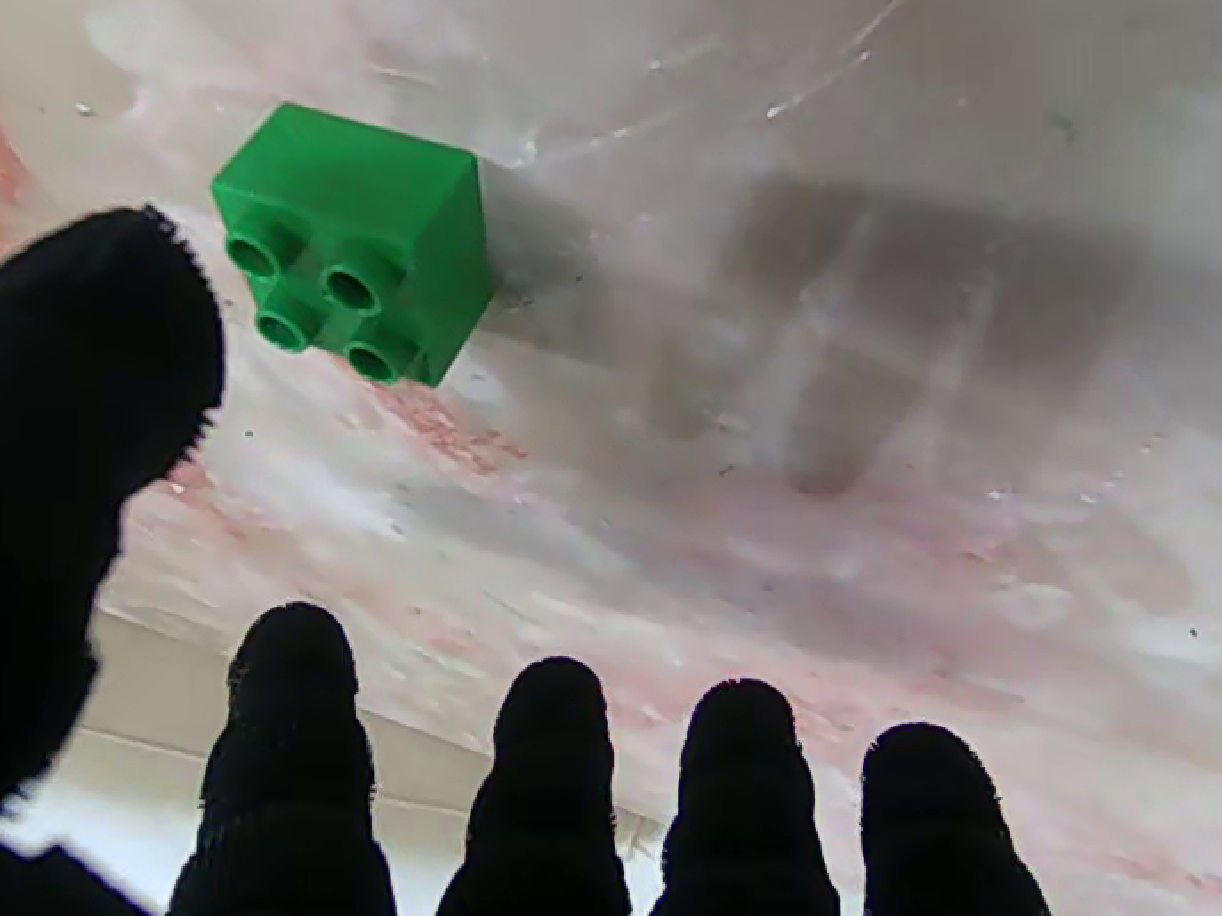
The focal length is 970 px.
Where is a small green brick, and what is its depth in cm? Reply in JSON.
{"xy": [347, 198], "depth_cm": 13.4}
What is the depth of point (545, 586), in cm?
25.0
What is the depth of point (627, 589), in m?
0.233
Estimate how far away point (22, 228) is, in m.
0.215
